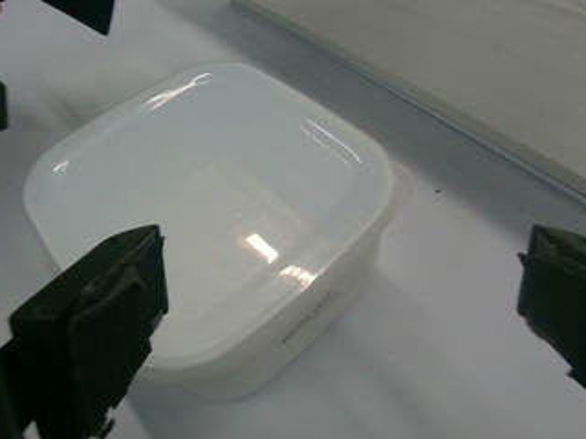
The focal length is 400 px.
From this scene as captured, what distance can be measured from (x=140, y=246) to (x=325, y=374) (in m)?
0.113

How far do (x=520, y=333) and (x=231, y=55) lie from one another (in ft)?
0.869

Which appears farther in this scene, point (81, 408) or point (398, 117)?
point (398, 117)

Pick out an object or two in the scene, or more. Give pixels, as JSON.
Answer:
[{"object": "container", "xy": [213, 200]}]

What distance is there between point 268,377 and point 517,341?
10.5cm

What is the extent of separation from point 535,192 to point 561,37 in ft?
0.406

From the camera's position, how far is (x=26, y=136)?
0.274 meters

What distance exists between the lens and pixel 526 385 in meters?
0.151

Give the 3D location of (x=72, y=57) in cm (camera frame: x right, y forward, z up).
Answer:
(-17.8, 32.6, 13.1)

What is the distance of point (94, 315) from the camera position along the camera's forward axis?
2.48 inches

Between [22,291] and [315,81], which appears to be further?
[315,81]

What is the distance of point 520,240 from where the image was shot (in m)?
0.186

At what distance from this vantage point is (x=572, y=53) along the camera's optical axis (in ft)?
0.781

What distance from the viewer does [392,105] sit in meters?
0.251

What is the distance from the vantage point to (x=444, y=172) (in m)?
0.215

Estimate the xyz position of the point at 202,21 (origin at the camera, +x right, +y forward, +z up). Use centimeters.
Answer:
(-7.6, 33.8, 16.8)

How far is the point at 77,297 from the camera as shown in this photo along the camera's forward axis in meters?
0.062

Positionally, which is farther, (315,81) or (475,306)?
(315,81)
